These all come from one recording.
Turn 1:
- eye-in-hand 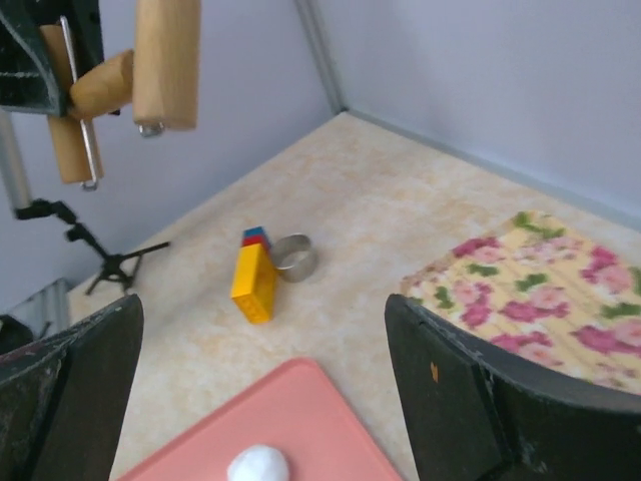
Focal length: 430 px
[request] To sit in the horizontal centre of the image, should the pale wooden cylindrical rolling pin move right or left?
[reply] Right
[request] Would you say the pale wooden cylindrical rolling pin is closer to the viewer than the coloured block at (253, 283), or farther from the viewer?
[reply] Closer
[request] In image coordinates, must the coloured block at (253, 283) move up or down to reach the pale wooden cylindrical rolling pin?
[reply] Up
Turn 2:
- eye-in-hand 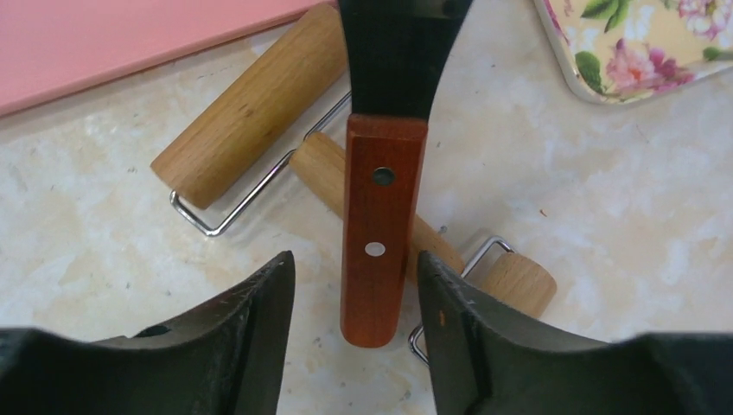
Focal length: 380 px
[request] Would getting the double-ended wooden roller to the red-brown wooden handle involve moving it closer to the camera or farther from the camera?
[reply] Closer
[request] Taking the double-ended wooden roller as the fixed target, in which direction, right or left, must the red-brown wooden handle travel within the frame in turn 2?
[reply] Left
